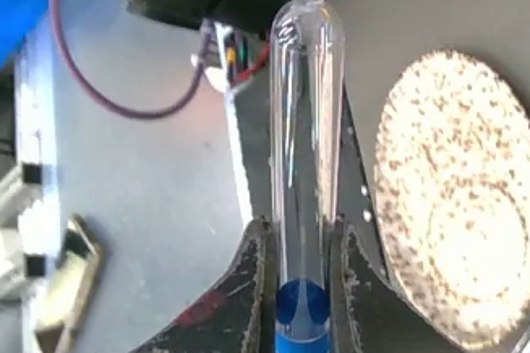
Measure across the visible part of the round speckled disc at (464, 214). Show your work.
True size: about 17.1 cm
Endpoints: (437, 51), (486, 345)
Apparent size = sqrt((486 - 437)^2 + (345 - 51)^2) = 298 px
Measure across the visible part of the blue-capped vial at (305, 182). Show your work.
True size: about 1.2 cm
Endpoints: (273, 182), (336, 182)
Apparent size = 336 - 273 = 63 px
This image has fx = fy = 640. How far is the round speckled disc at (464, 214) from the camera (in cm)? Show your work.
Distance = focal length * true size / apparent size = 640 * 17.1 / 298 = 36.7 cm
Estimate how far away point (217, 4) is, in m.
0.449
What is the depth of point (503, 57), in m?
0.363
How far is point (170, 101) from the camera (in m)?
0.613
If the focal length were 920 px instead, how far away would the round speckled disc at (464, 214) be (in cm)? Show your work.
Distance = focal length * true size / apparent size = 920 * 17.1 / 298 = 52.8 cm
